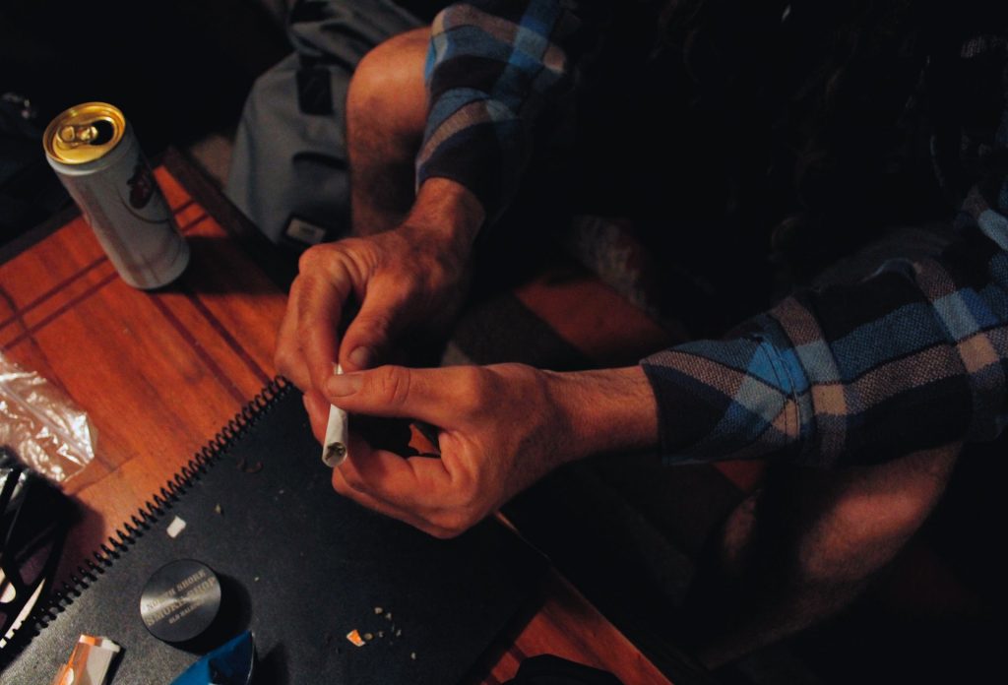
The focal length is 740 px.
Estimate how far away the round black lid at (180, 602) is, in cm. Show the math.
Opposite edges: (180, 559), (180, 644)
Physical size ≈ 7.3 cm
Size in the image = 644 − 559 = 85 px
Distance from the camera = focal length × physical size / size in the image = 740 × 7.3 / 85 = 63.6 cm
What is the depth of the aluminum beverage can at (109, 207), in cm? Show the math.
Opposite edges: (67, 109), (175, 281)
Physical size ≈ 19.7 cm
Size in the image = √((175 − 67)² + (281 − 109)²) = 203 px
Distance from the camera = focal length × physical size / size in the image = 740 × 19.7 / 203 = 71.8 cm
